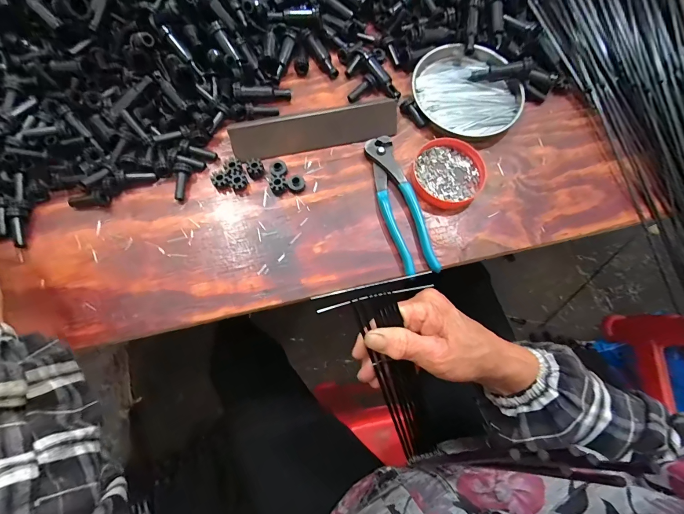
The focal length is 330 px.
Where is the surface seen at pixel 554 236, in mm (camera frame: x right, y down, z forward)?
(237, -23, 372)

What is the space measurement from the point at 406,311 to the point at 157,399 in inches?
40.86

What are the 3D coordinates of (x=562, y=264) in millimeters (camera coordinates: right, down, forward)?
(759, 25, 1151)

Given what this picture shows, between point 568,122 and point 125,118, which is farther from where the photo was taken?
point 568,122

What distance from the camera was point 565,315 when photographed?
3.637ft

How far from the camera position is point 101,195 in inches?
13.64

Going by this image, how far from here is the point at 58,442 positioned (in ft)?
0.728

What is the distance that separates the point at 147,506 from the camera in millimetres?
840

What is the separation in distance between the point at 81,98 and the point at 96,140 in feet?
0.156

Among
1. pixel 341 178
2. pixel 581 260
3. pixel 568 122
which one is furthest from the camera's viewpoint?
pixel 581 260

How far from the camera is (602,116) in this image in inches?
16.25

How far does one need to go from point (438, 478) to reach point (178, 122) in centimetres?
42.3

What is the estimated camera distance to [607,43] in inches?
17.02

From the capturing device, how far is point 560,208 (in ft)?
1.255

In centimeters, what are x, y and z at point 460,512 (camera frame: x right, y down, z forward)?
(8.0, 17.4, 22.6)

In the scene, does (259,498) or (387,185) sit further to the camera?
(259,498)

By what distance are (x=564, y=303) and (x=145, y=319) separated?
121.9 cm

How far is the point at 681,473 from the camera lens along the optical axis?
0.714 feet

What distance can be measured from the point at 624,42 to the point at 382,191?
37.5cm

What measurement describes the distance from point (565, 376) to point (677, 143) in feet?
1.102

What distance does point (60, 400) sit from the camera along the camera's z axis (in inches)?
9.46

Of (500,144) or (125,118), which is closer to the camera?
(125,118)

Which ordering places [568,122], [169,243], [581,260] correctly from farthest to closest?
1. [581,260]
2. [568,122]
3. [169,243]
